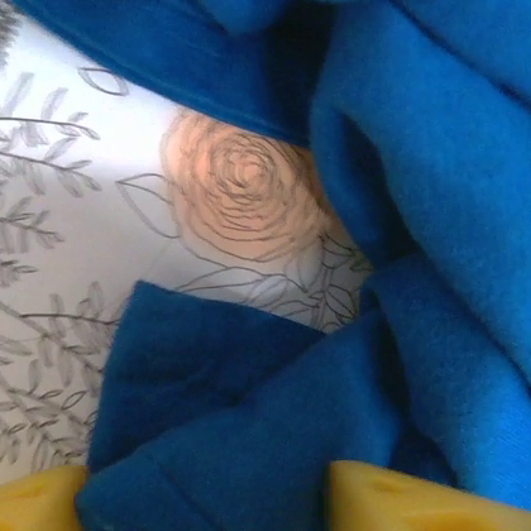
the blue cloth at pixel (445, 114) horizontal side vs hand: right
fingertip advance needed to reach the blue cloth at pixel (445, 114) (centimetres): 1.2
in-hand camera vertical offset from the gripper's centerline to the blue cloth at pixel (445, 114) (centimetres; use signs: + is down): -6.5
